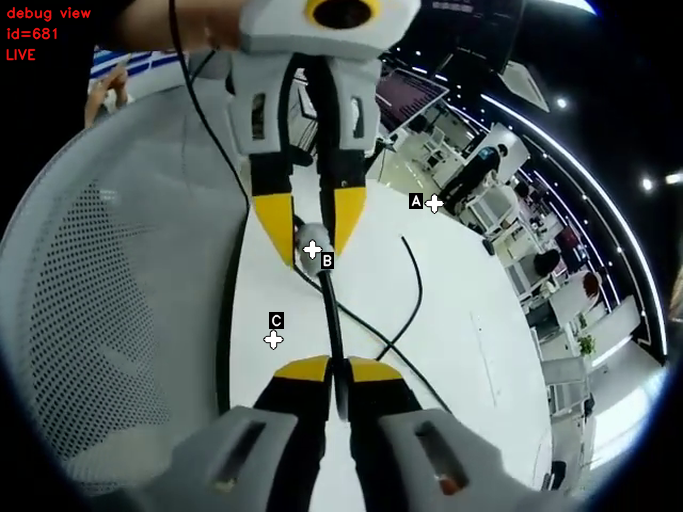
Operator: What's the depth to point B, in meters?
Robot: 0.12 m.
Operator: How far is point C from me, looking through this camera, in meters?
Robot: 0.27 m.
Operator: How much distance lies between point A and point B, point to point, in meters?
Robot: 3.86 m.
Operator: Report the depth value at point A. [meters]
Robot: 3.51 m.
